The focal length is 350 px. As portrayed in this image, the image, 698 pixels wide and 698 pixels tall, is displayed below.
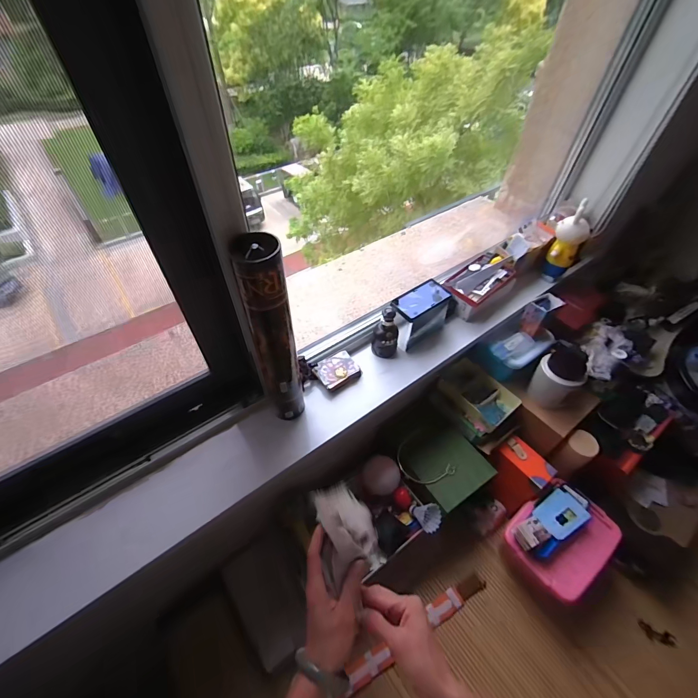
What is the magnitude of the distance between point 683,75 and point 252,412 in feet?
3.878

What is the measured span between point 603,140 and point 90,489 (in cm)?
141.5

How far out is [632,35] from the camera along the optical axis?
786 millimetres

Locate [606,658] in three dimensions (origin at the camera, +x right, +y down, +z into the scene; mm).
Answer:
(615, 738, 838)

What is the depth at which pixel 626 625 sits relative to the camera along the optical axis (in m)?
0.872

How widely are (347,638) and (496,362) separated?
78.8cm

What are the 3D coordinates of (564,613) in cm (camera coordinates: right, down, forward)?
(54.2, 66.8, 88.5)

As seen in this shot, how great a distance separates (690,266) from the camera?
1319 millimetres

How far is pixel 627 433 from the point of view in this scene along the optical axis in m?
0.927

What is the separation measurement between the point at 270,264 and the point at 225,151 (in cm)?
13.0

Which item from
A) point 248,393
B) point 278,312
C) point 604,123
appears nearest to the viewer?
point 278,312

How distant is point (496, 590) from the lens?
3.005ft

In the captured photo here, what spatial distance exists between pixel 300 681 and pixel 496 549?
76.6 centimetres

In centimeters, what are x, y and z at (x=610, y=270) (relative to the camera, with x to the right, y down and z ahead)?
(104.6, -31.6, 140.4)

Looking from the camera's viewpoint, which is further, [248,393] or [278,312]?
[248,393]

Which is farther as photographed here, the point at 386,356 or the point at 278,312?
the point at 386,356

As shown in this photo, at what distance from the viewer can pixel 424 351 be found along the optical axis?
850 mm

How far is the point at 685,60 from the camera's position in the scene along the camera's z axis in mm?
749

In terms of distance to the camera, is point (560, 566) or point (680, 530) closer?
point (560, 566)

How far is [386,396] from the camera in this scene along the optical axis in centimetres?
80.1

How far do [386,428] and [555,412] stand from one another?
0.439m

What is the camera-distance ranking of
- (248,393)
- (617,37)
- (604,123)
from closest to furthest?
(248,393) < (617,37) < (604,123)

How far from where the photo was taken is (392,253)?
109.9 cm
